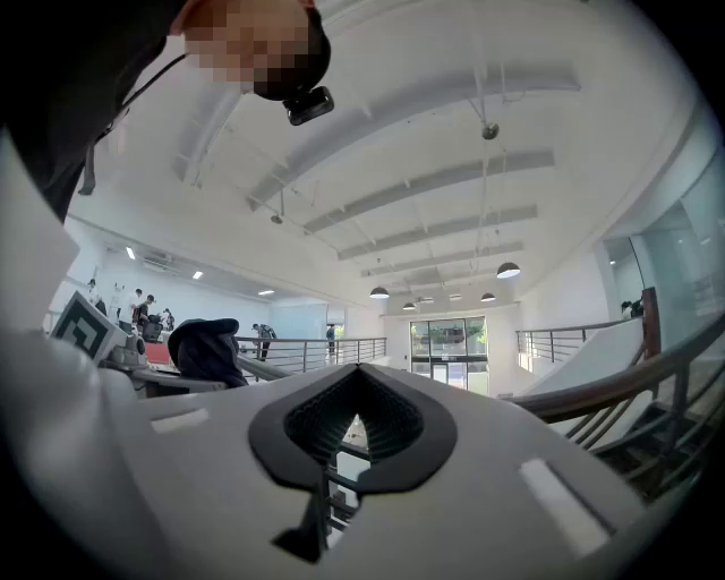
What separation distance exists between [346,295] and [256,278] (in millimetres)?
2891

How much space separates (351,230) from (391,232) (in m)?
1.000

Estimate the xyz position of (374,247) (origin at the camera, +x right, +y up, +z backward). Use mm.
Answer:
(344, 1019, -4638)

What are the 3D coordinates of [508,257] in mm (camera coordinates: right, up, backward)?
(4410, 808, -4216)

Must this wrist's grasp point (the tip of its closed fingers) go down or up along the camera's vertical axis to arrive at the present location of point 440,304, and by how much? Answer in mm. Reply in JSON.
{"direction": "down", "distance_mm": 740}

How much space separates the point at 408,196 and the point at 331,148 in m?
1.541

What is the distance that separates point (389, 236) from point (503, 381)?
6868mm

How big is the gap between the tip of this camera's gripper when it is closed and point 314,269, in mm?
4644

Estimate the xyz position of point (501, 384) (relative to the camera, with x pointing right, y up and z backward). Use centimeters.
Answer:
(535.5, -385.4, -493.7)

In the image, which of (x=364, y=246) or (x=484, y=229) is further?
(x=364, y=246)

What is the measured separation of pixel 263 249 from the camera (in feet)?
10.906

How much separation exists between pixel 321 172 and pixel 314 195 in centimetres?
53.2

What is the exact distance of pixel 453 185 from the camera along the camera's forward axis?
2467 millimetres

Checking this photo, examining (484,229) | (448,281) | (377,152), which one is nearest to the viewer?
(377,152)

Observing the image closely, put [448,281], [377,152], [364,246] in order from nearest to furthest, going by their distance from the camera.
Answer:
1. [377,152]
2. [364,246]
3. [448,281]

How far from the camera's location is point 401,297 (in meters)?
7.377

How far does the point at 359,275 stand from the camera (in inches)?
248.83

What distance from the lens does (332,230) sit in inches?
162.45

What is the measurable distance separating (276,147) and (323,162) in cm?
76.4

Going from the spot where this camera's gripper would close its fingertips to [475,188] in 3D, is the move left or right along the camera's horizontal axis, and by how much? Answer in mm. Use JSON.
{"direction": "right", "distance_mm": 2121}

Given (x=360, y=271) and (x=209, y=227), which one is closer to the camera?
(x=209, y=227)

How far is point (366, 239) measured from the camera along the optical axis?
14.882 feet

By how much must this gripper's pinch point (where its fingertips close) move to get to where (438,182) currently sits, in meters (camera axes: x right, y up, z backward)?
(1.325, 1.792, -2.430)

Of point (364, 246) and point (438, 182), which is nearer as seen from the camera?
point (438, 182)

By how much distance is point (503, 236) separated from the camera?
11.921 ft

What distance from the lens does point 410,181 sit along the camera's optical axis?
274.4 centimetres

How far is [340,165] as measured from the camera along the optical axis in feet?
7.970
